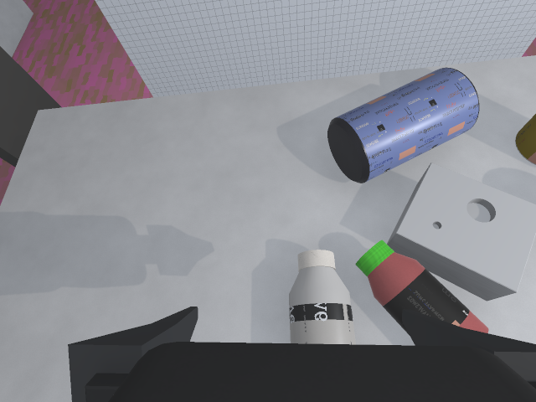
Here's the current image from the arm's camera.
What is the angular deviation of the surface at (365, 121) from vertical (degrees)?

Approx. 89 degrees.

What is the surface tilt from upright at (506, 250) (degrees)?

Approx. 90 degrees.

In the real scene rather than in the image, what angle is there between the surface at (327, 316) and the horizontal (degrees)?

Approx. 9 degrees.

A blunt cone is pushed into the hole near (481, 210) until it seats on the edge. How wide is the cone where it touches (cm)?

Approx. 2 cm.

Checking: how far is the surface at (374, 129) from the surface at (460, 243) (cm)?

Approx. 11 cm.

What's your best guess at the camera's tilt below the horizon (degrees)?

Approx. 63 degrees.

